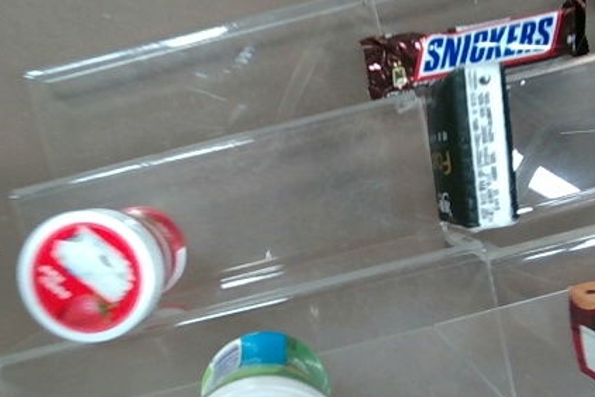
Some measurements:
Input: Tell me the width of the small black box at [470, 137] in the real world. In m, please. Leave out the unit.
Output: 0.040
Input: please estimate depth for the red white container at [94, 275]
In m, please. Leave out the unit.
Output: 0.217
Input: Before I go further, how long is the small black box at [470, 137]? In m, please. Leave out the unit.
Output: 0.072
